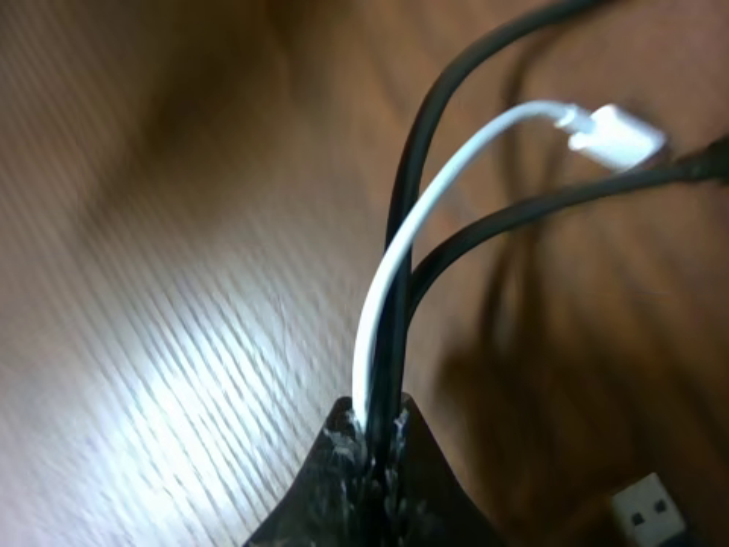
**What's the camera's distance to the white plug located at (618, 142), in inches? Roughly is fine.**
approx. 5 in

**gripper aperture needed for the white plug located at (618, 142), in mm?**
approx. 16 mm

